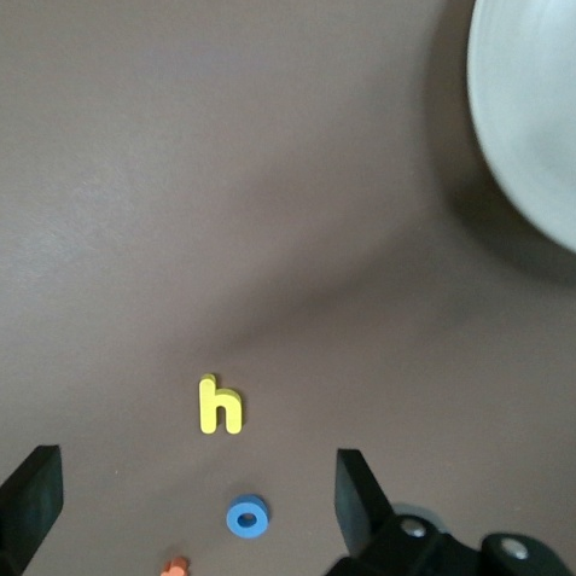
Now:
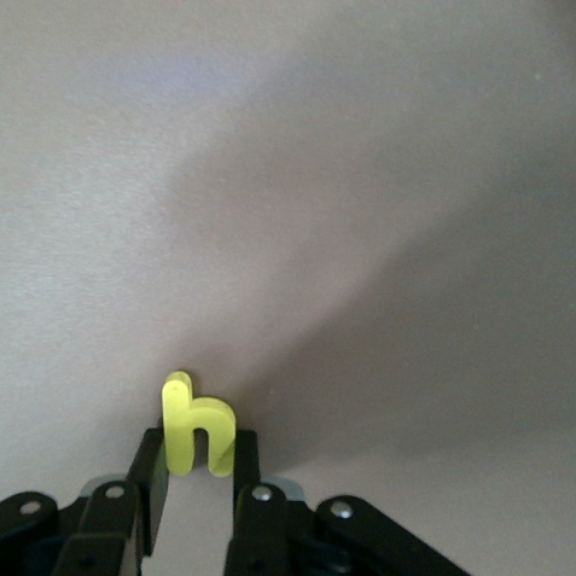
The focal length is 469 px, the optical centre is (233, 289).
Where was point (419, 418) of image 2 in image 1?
[343, 410]
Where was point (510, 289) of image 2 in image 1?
[398, 342]
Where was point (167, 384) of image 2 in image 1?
[202, 381]
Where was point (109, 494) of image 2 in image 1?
on the gripper
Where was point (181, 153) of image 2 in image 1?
[221, 251]
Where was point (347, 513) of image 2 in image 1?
on the gripper
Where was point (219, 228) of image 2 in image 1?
[238, 294]
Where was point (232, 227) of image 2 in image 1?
[246, 294]
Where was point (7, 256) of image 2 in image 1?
[110, 297]
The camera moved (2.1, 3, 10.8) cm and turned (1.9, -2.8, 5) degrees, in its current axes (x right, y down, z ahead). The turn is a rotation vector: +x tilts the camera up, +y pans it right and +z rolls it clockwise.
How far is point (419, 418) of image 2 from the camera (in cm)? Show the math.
In image 1: (343, 410)
Lens distortion: small
Without the rotation = (343, 410) rotated by (-1.9, 2.8, -5) degrees = (380, 417)
Shift in x = 380 - 419 = -39 px
Pixels from centre = 380 - 233 = 147 px
Depth = (focal length * move right - pixels from centre * move ahead) / shift = (469 * 2.1 - 147 * 10.8) / (-39) = (984.9 - 1587.6) / (-39) = -602.7 / (-39) = 15.5 cm
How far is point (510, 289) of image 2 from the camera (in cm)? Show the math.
In image 1: (398, 342)
Lens distortion: small
Without the rotation = (398, 342) rotated by (-1.9, 2.8, -5) degrees = (430, 343)
Shift in x = 430 - 510 = -80 px
Pixels from centre = 430 - 233 = 197 px
Depth = (focal length * move right - pixels from centre * move ahead) / shift = (469 * 2.1 - 197 * 10.8) / (-80) = (984.9 - 2127.6) / (-80) = -1142.7 / (-80) = 14.3 cm
